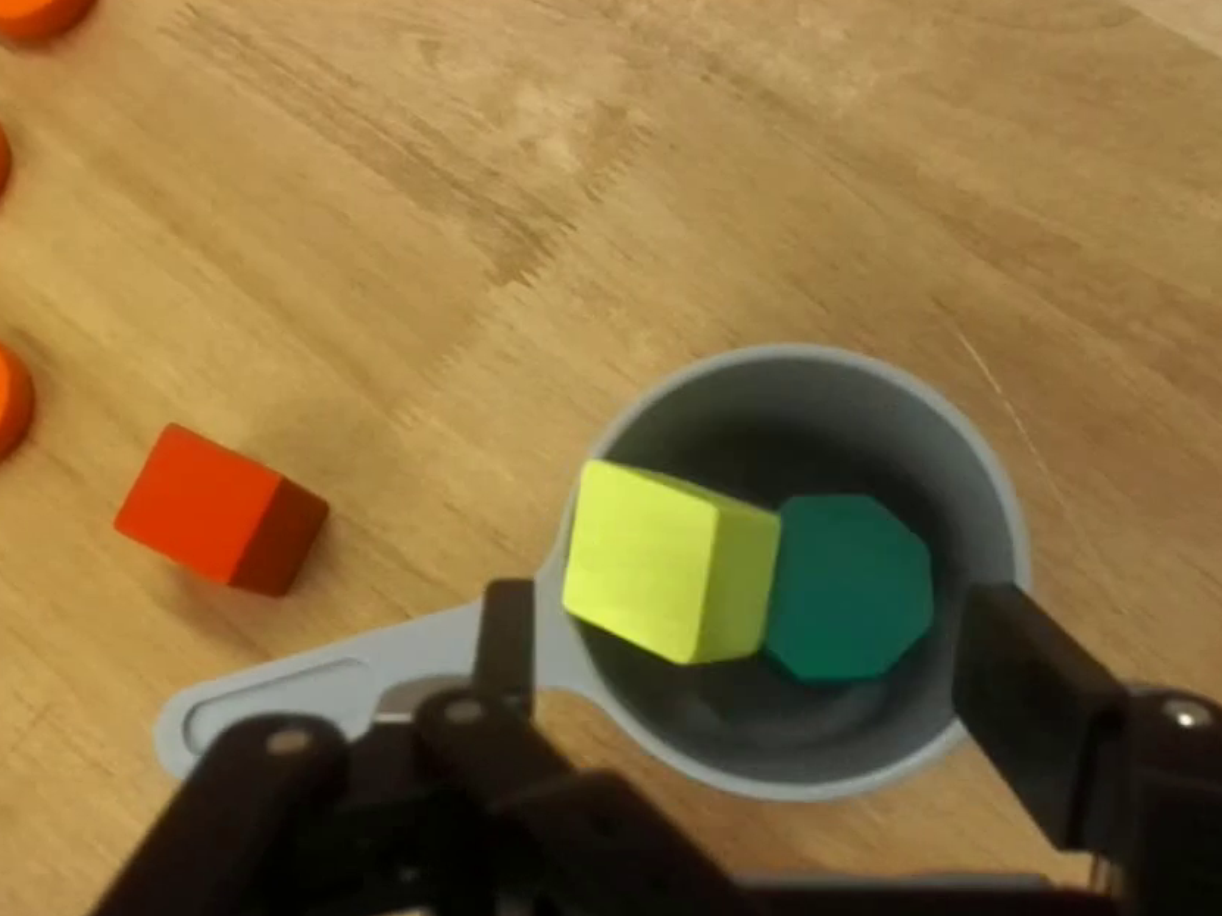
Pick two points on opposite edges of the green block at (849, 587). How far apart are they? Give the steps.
True size ≈ 3.8 cm
Edge pixels: (849, 494), (849, 682)
Size in the image = 682 − 494 = 188 px
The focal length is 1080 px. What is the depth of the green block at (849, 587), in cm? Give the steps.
Distance from the camera = focal length × true size / size in the image = 1080 × 3.8 / 188 = 21.8 cm
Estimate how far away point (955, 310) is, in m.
0.265
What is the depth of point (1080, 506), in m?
0.253
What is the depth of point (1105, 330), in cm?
25.9
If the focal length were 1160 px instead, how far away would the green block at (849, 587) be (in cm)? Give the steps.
Distance from the camera = focal length × true size / size in the image = 1160 × 3.8 / 188 = 23.4 cm
